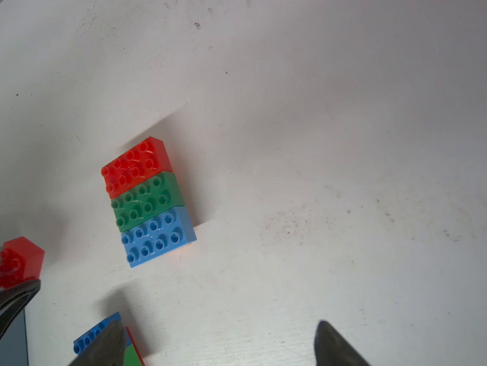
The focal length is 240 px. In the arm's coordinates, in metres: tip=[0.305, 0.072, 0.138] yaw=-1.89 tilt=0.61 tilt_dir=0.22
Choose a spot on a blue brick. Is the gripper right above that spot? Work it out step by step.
Blue brick: pixel (165, 231)
Going straight down, the gripper lands at: (264, 263)
Offset right in the image: about -0.079 m
Offset up in the image: about 0.025 m
Image right, in the arm's axes = (cos(yaw), sin(yaw)) = (cos(-1.89), sin(-1.89)) = (-0.314, -0.949)
Image up, in the arm's axes = (-sin(yaw), cos(yaw)) = (0.949, -0.314)
Move = offset right * image right + offset up * image up = -0.079 * (-0.314, -0.949) + 0.025 * (0.949, -0.314) = (0.049, 0.067) m
New position = tip + move = (0.305, 0.072) + (0.049, 0.067) = (0.354, 0.139) m
Distance to move = sqrt(0.049^2 + 0.067^2) = 0.083 m
Lined up (within 0.02 m)? 0.083 >= 0.02, so no
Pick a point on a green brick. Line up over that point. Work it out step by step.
Green brick: pixel (153, 197)
Going straight down, the gripper lands at: (264, 263)
Offset right in the image: about -0.093 m
Offset up in the image: about 0.054 m
Image right, in the arm's axes = (cos(yaw), sin(yaw)) = (cos(-1.89), sin(-1.89)) = (-0.314, -0.949)
Image up, in the arm's axes = (-sin(yaw), cos(yaw)) = (0.949, -0.314)
Move = offset right * image right + offset up * image up = -0.093 * (-0.314, -0.949) + 0.054 * (0.949, -0.314) = (0.080, 0.071) m
New position = tip + move = (0.305, 0.072) + (0.080, 0.071) = (0.385, 0.143) m
Distance to move = sqrt(0.080^2 + 0.071^2) = 0.107 m
Lined up already (within 0.02 m)? 0.107 >= 0.02, so no
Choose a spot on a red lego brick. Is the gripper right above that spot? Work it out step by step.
Red lego brick: pixel (143, 162)
Going straight down, the gripper lands at: (264, 263)
Offset right in the image: about -0.104 m
Offset up in the image: about 0.084 m
Image right, in the arm's axes = (cos(yaw), sin(yaw)) = (cos(-1.89), sin(-1.89)) = (-0.314, -0.949)
Image up, in the arm's axes = (-sin(yaw), cos(yaw)) = (0.949, -0.314)
Move = offset right * image right + offset up * image up = -0.104 * (-0.314, -0.949) + 0.084 * (0.949, -0.314) = (0.112, 0.072) m
New position = tip + move = (0.305, 0.072) + (0.112, 0.072) = (0.417, 0.144) m
Distance to move = sqrt(0.112^2 + 0.072^2) = 0.133 m
Lined up (within 0.02 m)? 0.133 >= 0.02, so no
